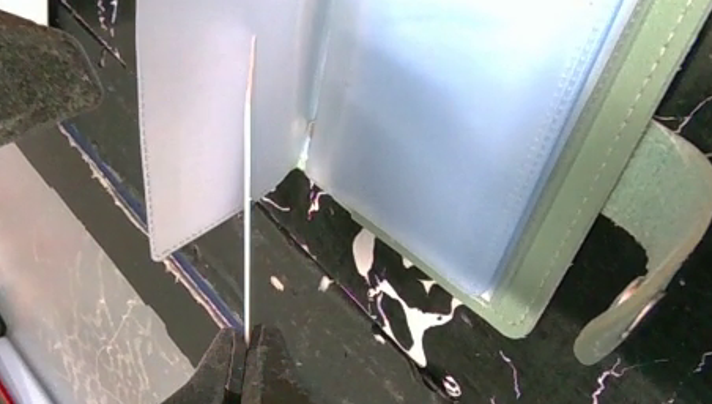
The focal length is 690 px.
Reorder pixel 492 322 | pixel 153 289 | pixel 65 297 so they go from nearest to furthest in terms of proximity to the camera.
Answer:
pixel 492 322 < pixel 153 289 < pixel 65 297

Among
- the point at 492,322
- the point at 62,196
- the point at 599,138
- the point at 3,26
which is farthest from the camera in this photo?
the point at 62,196

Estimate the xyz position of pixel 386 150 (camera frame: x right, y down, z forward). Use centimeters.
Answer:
(0.7, -1.2, 17.4)

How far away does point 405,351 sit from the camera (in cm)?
20.7

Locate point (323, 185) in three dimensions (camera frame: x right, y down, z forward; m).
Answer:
(-0.010, -0.004, 0.195)

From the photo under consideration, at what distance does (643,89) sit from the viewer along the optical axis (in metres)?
0.129

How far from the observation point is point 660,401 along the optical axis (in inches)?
5.99

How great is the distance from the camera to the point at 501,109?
5.81 inches

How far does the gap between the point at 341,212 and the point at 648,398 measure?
9.6cm

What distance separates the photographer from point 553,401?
173 mm

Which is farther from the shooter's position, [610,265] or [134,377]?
[134,377]

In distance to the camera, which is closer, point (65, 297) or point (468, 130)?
point (468, 130)

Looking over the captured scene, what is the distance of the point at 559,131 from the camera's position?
14.1 cm

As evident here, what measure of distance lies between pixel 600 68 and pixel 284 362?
0.078 metres

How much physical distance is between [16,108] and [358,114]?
9.1 cm

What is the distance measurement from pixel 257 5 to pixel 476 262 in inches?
3.08

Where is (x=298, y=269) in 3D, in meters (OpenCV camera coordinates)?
(-0.020, 0.024, 0.238)

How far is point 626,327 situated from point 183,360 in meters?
0.235

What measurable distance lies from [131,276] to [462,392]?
20.8cm

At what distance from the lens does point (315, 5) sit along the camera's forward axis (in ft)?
0.556

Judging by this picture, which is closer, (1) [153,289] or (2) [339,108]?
(2) [339,108]

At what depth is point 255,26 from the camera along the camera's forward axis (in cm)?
15.9

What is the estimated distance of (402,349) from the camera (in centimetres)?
21.1
